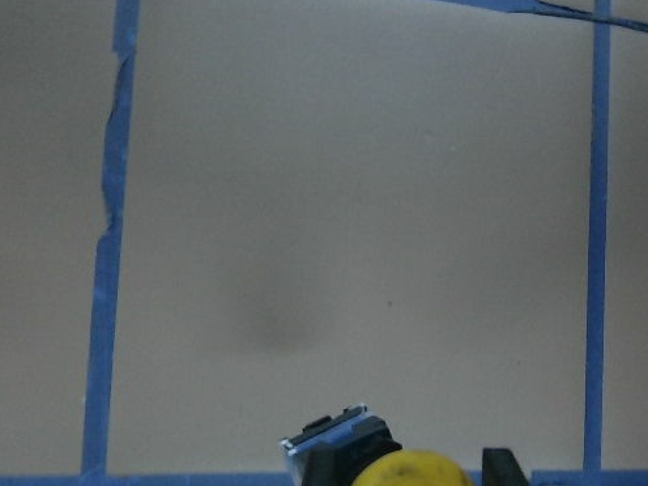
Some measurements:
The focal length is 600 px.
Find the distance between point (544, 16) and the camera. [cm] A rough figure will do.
Approx. 31 cm

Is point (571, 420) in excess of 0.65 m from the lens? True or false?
False

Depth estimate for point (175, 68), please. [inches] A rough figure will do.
Approx. 11 in

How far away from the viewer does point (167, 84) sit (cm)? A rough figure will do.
Approx. 28 cm

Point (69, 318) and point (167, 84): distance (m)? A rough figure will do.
Approx. 0.11 m

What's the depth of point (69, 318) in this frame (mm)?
Approx. 265 mm

